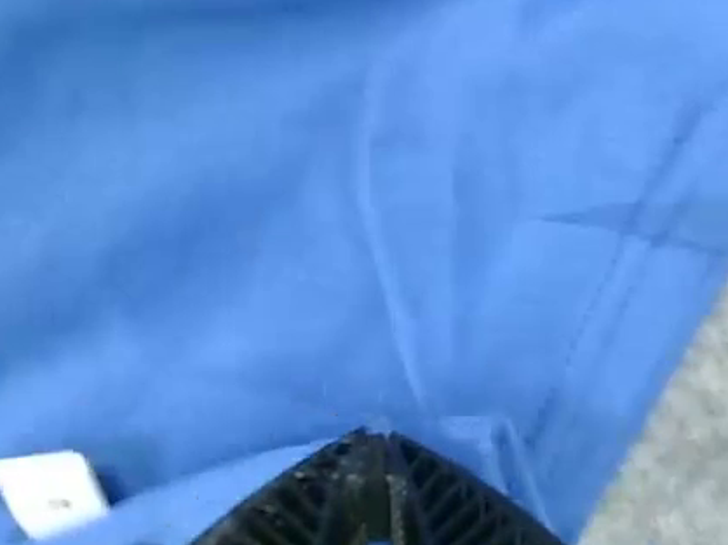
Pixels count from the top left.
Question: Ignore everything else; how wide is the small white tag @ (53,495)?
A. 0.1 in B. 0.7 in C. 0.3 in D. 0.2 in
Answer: B.

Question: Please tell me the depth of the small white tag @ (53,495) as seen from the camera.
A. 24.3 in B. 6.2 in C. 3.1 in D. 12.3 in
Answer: B.

